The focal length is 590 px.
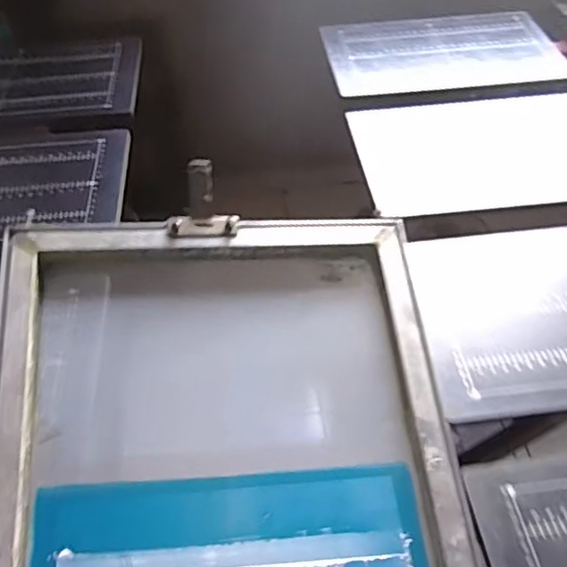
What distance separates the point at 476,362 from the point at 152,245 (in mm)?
541

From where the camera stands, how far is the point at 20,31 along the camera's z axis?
6.807ft

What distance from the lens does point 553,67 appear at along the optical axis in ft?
5.736

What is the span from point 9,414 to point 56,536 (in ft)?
0.426

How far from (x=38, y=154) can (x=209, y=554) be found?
1.150 m

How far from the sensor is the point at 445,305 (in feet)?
3.379

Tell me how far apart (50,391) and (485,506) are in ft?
2.173

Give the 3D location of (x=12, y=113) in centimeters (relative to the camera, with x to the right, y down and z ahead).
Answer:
(-69.4, -41.1, 167.3)

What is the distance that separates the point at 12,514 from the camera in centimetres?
52.5

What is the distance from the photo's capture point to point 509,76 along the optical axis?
1.734 metres

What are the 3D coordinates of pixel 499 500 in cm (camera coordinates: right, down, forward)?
(29.4, 29.6, 74.3)

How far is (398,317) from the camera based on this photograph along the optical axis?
2.258 feet

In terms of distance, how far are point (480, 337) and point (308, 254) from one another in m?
0.395

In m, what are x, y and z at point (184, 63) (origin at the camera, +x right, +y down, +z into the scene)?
(-0.372, -0.802, 2.495)

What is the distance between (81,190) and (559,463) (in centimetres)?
107.2

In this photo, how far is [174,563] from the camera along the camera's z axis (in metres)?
0.533

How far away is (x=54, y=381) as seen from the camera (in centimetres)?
91.9

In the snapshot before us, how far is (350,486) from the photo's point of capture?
59.3 cm
